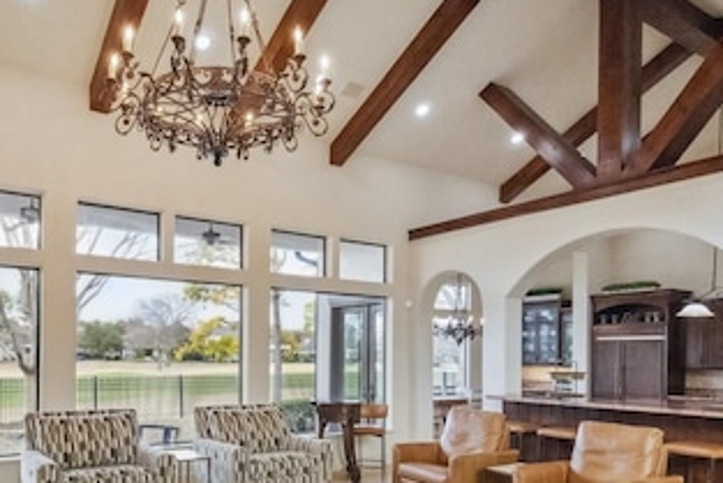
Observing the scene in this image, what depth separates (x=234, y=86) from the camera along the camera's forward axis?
3.45 m

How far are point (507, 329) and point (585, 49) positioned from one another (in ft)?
10.3

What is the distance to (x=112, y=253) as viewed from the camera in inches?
227

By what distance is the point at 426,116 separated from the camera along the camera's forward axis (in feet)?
26.1

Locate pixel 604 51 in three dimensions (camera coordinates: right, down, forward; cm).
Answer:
(202, -158, 631)

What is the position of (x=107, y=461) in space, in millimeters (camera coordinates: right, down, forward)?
(-2137, 1837, 4768)

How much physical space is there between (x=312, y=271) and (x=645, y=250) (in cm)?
630

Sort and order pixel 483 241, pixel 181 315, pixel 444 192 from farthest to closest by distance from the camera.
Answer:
pixel 444 192
pixel 483 241
pixel 181 315

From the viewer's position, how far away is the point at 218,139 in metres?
3.78

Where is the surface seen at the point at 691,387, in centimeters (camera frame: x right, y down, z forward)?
(480, 227, 1022)

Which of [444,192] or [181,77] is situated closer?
[181,77]

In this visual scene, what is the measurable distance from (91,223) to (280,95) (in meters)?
2.97

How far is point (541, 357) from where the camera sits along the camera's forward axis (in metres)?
11.5

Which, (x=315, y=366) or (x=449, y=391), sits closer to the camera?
(x=315, y=366)

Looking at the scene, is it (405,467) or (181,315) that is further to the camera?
(181,315)

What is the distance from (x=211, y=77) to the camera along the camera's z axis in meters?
3.43

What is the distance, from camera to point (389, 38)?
676 centimetres

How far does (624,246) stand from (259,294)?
23.4 ft

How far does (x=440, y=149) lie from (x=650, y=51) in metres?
2.37

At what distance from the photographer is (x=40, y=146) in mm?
5442

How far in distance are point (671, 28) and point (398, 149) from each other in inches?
114

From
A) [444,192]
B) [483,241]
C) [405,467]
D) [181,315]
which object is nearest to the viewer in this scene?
[405,467]

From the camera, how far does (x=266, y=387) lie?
669cm
